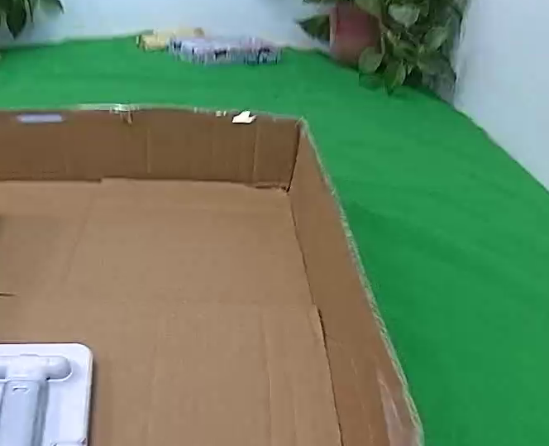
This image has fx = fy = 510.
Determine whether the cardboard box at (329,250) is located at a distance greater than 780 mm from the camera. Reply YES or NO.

NO.

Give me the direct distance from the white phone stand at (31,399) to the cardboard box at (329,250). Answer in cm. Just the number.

20.2

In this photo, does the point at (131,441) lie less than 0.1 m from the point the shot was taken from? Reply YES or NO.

NO.

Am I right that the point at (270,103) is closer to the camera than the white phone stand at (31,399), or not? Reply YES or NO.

NO.

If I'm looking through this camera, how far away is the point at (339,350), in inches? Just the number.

11.3

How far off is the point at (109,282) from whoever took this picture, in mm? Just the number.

342

